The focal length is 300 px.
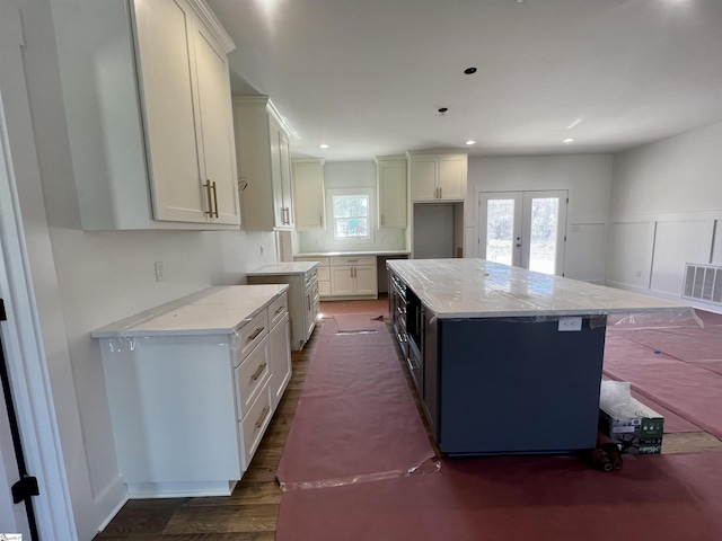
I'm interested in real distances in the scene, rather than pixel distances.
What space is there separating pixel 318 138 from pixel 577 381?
408 cm

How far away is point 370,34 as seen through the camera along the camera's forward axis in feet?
6.70

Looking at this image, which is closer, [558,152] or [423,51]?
[423,51]

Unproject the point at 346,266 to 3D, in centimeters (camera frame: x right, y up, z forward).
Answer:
(-25, 7, 538)

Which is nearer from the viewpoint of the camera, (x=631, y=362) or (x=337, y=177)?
(x=631, y=362)

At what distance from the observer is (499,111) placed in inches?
134

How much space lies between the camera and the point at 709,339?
3225 millimetres

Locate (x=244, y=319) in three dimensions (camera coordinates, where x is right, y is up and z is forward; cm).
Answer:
(-59, -25, 151)

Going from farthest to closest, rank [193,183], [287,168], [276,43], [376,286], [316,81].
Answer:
[376,286], [287,168], [316,81], [276,43], [193,183]

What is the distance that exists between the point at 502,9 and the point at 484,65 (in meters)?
0.65

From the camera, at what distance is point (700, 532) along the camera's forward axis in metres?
1.23

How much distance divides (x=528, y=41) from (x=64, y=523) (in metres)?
3.67

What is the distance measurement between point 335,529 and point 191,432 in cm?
79

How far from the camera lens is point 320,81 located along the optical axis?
2.69 metres

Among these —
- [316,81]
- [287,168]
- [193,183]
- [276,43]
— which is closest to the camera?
[193,183]

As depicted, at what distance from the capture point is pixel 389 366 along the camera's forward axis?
2.80 meters

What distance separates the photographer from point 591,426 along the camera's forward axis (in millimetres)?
1646

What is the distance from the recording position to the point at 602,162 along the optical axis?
18.8 feet

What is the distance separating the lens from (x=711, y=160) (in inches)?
163

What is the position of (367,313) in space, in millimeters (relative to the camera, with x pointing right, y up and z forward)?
(95, -663, 4574)

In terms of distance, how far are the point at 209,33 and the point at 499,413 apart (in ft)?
9.15

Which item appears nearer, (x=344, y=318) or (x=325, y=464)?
(x=325, y=464)

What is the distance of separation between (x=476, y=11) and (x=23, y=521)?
332 cm
